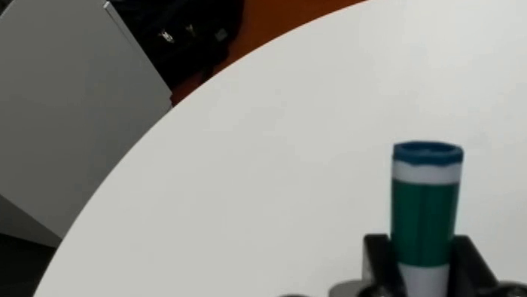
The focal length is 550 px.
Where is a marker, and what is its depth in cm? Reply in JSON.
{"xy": [425, 212], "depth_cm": 15.2}
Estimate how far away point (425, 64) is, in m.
0.408
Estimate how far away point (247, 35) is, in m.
1.483
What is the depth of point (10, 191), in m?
1.011
